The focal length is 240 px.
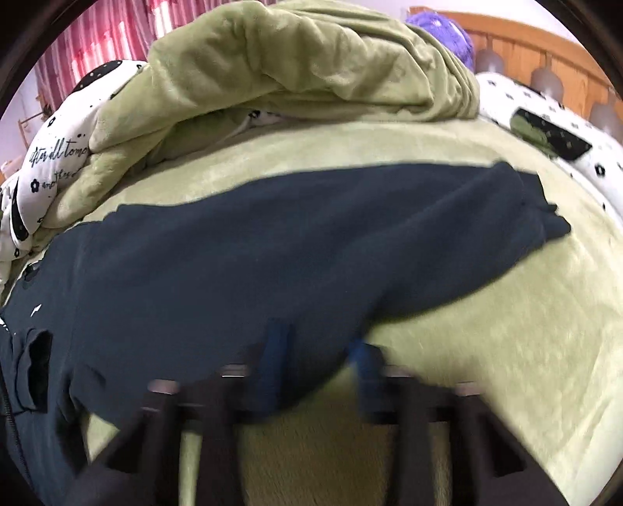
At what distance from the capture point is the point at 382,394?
73 mm

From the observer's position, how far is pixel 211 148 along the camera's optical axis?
0.333m

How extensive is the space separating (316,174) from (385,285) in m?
0.124

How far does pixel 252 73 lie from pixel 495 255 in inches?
14.11

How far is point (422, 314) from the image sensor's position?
0.120 meters

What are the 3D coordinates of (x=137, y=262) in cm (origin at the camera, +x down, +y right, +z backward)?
(-0.2, -14.3, -15.3)

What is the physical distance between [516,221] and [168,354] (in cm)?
26.0

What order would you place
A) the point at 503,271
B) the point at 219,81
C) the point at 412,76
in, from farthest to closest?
the point at 412,76, the point at 219,81, the point at 503,271

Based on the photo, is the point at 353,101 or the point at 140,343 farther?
the point at 353,101

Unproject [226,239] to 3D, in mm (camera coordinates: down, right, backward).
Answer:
(-18, -64, -160)

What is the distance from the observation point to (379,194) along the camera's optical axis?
0.558 feet

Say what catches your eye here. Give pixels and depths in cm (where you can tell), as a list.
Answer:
- purple plush (444,30)
- wooden headboard (545,51)
- bunched green duvet (311,62): 24.4 cm

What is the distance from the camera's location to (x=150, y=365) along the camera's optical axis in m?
0.107

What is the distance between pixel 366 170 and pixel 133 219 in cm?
23.5

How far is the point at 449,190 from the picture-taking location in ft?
0.545

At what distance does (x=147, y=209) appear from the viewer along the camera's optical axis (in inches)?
7.92

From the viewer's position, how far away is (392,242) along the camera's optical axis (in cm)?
13.8

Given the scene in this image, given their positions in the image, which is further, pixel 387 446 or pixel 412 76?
pixel 412 76
